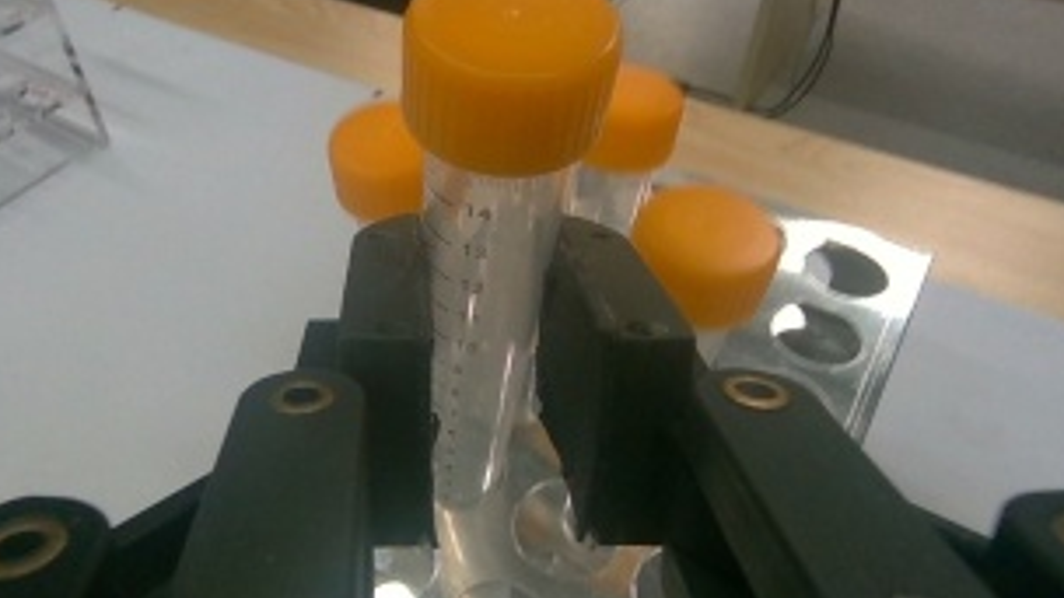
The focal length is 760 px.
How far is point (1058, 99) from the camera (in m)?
1.525
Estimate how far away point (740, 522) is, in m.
0.062
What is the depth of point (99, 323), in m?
0.280
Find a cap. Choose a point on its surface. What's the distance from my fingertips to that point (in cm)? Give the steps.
Where the fingertips would meet: at (489, 348), depth ~ 11.2 cm
Cap: at (638, 134), depth ~ 13.1 cm
Forward = object depth - fingertip depth = 13.1 - 11.2 = 1.9 cm
Right of the fingertips ~ 2.7 cm
Down from the fingertips ~ -3.6 cm
Total distance = sqrt(forward**2 + right**2 + down**2) = sqrt(1.9**2 + 2.7**2 + (-3.6)**2) = 4.9 cm
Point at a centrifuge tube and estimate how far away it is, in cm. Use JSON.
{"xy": [509, 22], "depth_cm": 6.4}
